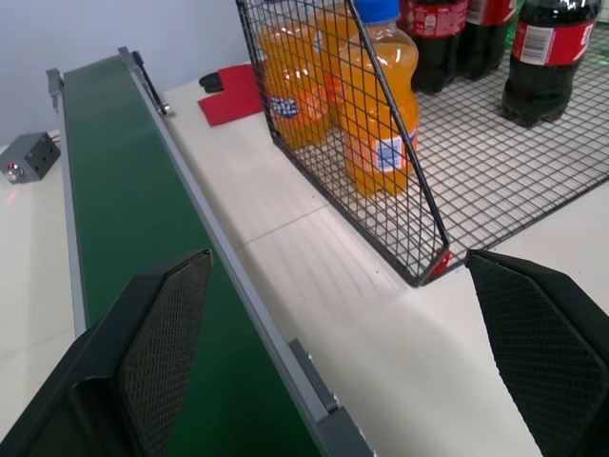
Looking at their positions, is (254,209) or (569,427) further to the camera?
(254,209)

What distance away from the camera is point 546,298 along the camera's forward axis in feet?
0.233

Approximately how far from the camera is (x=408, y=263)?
295 millimetres

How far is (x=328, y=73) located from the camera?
30.0 cm

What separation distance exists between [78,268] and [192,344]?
18.5 cm

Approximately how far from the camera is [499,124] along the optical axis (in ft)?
1.322

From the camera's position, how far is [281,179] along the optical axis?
399mm

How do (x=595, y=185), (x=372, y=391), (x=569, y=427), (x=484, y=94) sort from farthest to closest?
1. (x=484, y=94)
2. (x=595, y=185)
3. (x=372, y=391)
4. (x=569, y=427)

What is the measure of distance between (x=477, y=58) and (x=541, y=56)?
0.127 m

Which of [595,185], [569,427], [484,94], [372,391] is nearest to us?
[569,427]

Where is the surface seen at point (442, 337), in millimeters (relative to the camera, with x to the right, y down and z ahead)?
(92, 72, 249)

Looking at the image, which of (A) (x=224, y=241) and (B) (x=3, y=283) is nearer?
(A) (x=224, y=241)

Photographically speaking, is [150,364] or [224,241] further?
[224,241]

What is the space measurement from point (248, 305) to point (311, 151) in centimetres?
26.3

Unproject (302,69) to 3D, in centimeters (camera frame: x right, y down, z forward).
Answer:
(-0.3, -14.4, 33.6)

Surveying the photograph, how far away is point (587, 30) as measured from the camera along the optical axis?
31.6cm

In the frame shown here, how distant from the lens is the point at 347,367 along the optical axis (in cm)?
24.5

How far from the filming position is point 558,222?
0.966 ft

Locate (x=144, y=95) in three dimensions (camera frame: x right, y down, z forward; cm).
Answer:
(-18.5, -15.4, 42.7)

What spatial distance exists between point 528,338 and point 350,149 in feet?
0.864

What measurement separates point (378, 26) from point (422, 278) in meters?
0.180

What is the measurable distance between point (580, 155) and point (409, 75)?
0.199m

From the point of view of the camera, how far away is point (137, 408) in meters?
0.061
